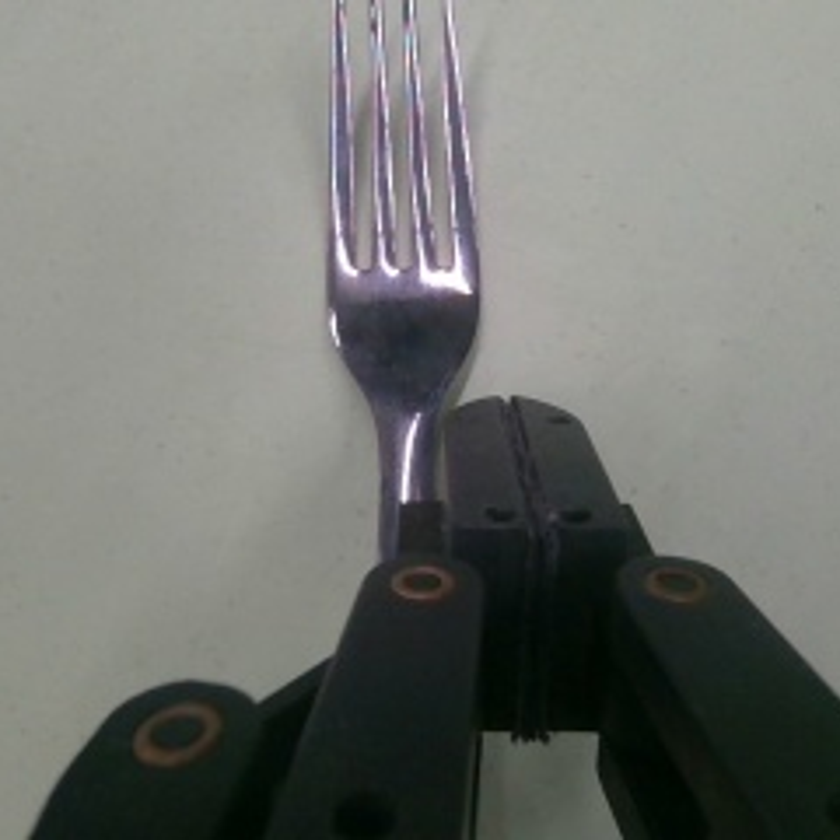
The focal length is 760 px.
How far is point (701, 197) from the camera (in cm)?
12.7
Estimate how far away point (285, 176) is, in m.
0.13
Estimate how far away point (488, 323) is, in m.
0.12
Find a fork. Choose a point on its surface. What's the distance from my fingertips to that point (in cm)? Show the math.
Where the fingertips would meet: at (492, 470), depth ≈ 11.4 cm
Fork: at (404, 288), depth ≈ 12.3 cm
Forward = object depth - fingertip depth = 12.3 - 11.4 = 0.9 cm
Right of the fingertips ≈ -1.3 cm
Down from the fingertips ≈ -2.9 cm
Straight-line distance = sqrt(forward^2 + right^2 + down^2) = sqrt(0.9^2 + (-1.3)^2 + (-2.9)^2) = 3.3 cm
